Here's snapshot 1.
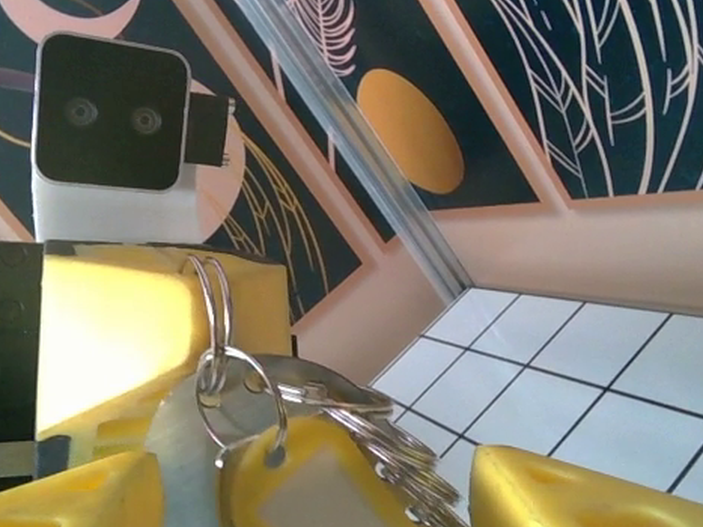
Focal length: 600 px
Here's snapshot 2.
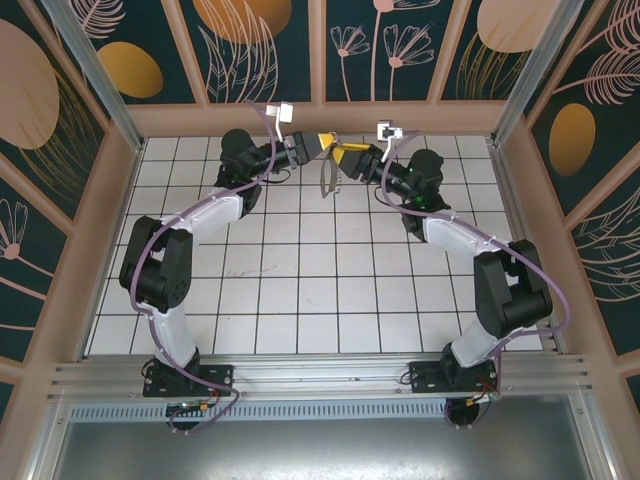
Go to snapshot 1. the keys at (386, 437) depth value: 9.7 centimeters
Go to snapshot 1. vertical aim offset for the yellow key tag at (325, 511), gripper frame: 0.3 centimeters down
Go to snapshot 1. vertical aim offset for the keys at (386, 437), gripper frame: 0.3 centimeters up
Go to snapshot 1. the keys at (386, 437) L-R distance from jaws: 1.2 centimeters to the right
